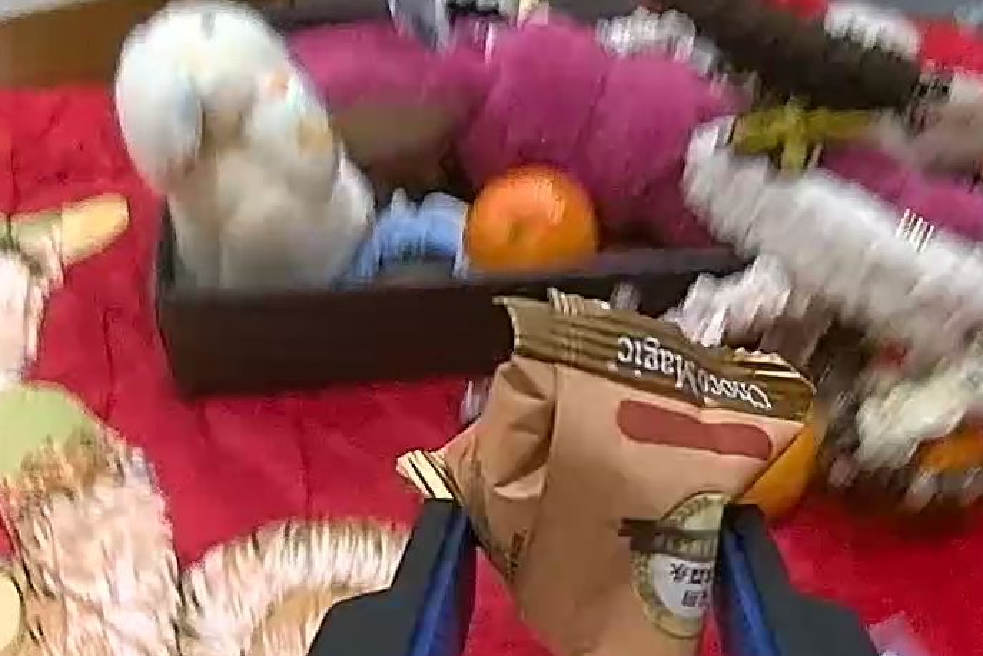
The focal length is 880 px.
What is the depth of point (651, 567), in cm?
10.1
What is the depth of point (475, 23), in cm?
34.5
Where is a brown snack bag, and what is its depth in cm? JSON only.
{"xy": [603, 461], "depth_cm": 9.7}
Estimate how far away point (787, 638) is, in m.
0.089
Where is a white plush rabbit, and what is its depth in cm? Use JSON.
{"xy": [229, 132], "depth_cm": 21.9}
